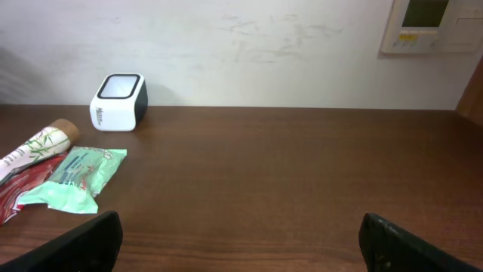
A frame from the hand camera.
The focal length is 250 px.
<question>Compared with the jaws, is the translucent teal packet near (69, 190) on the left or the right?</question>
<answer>left</answer>
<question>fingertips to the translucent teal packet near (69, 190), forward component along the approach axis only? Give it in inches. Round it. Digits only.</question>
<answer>7</answer>
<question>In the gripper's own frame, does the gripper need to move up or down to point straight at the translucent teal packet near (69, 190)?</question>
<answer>down</answer>
